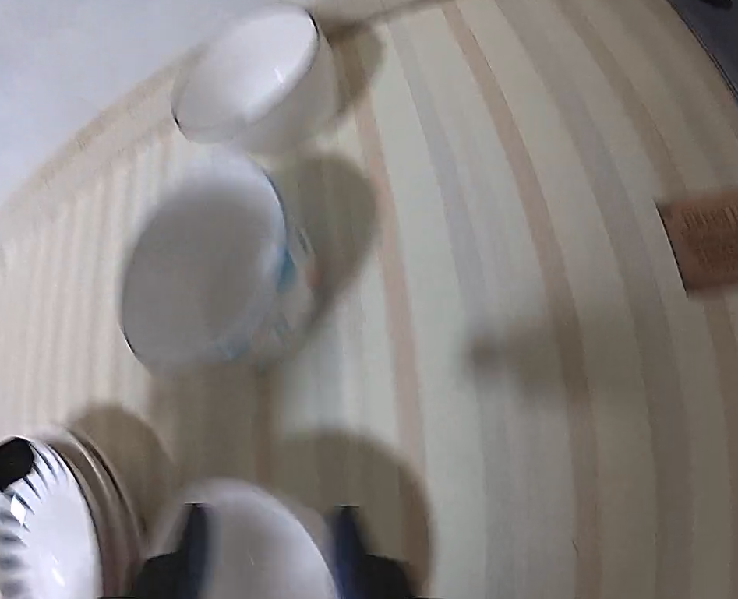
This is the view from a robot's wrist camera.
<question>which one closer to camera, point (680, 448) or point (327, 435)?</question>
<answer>point (680, 448)</answer>
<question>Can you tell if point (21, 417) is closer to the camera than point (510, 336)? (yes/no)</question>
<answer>no</answer>
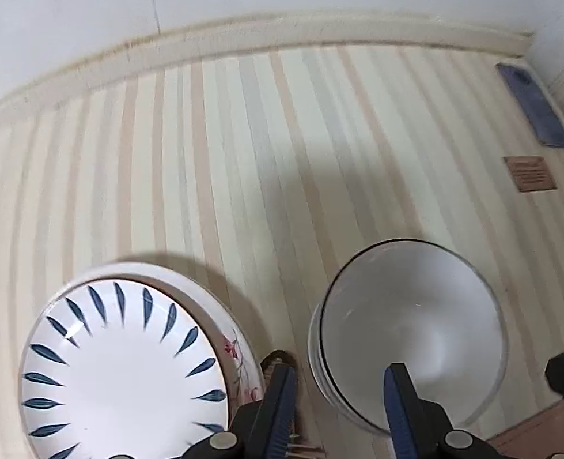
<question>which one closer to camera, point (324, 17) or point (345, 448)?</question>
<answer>point (345, 448)</answer>
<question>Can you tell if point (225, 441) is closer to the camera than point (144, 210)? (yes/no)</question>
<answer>yes</answer>
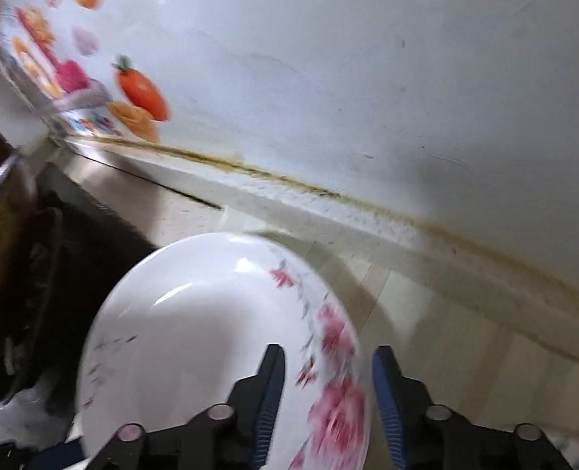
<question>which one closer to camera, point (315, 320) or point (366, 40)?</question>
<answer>point (366, 40)</answer>
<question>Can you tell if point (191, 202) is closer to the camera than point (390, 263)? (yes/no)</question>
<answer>no</answer>
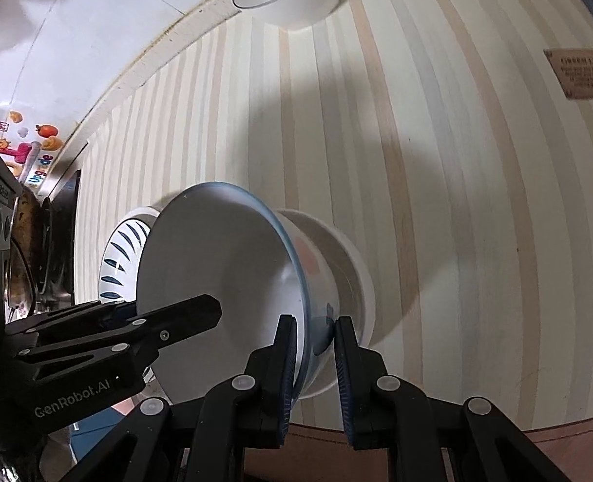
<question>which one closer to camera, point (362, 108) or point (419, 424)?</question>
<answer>point (419, 424)</answer>
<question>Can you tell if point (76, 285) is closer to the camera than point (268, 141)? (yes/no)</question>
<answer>no</answer>
